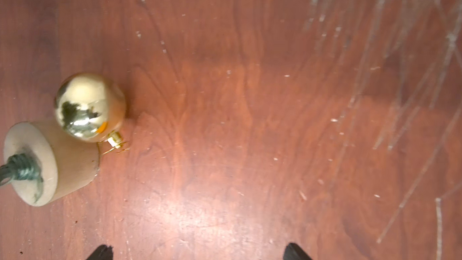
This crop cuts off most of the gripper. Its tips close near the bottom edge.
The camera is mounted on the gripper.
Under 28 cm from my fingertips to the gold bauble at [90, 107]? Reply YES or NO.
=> YES
